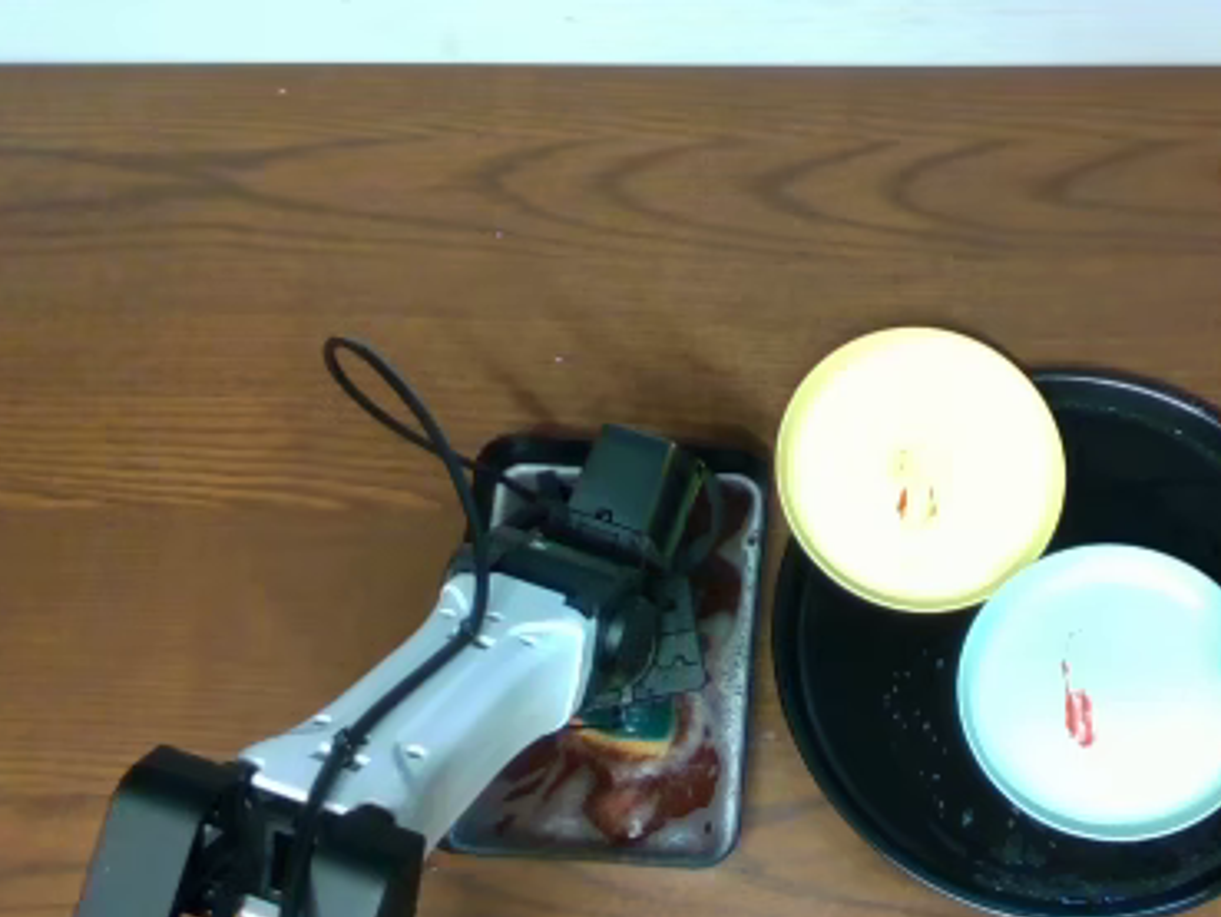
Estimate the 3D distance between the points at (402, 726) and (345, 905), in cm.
8.7
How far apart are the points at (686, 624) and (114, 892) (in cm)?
40.5
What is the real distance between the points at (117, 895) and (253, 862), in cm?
4.3
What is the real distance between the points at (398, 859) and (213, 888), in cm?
8.7
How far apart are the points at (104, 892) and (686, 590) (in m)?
0.411
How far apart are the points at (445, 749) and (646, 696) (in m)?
0.303
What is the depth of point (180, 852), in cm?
45.4
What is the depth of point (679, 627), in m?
0.826
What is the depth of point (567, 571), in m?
0.648
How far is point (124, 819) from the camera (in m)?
0.456
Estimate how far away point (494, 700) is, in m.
0.559
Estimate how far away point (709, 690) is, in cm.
82.2
